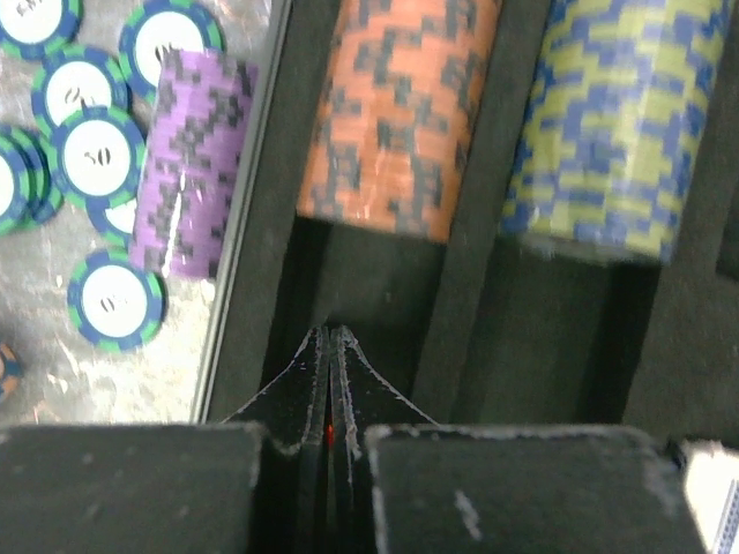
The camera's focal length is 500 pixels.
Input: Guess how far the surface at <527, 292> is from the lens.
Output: Approximately 5.8 inches.
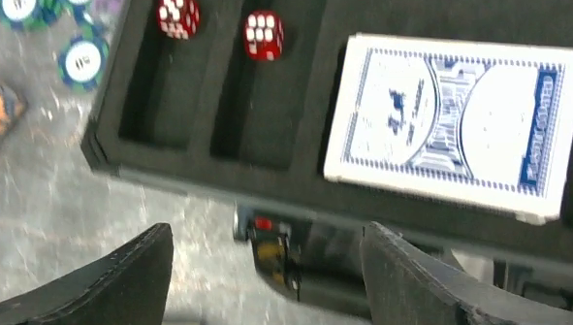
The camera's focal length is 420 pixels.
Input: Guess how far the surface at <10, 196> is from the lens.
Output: Approximately 11.0 inches.
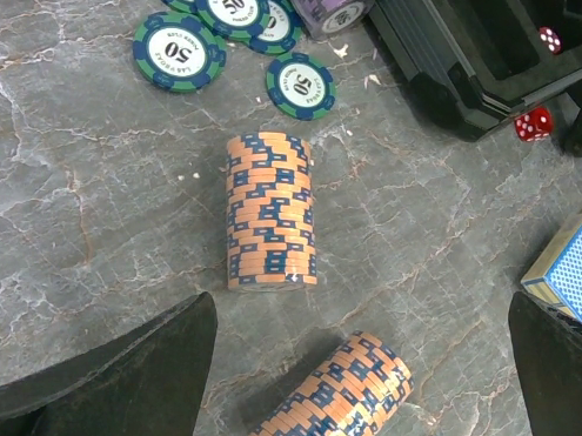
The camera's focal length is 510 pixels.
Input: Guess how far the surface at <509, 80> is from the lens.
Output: Approximately 10.3 inches.
